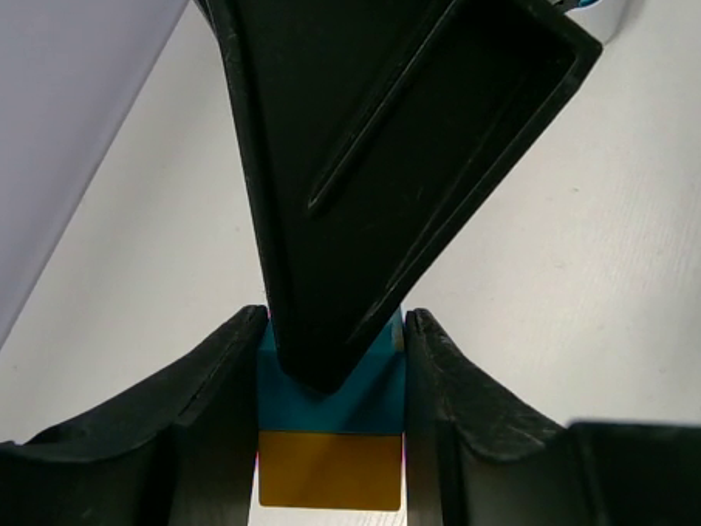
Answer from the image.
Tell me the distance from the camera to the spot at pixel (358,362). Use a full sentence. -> Measured from the camera, the spot at pixel (358,362) is 11.9 centimetres away.
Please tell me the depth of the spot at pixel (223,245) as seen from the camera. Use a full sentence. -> The spot at pixel (223,245) has a depth from the camera of 50.9 centimetres.
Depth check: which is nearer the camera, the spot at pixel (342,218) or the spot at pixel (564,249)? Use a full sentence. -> In the depth comparison of the spot at pixel (342,218) and the spot at pixel (564,249), the closer one is the spot at pixel (342,218).
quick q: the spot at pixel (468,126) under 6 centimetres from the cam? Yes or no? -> No
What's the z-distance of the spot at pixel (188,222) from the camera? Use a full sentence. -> Relative to the camera, the spot at pixel (188,222) sits at a depth of 53.7 centimetres.
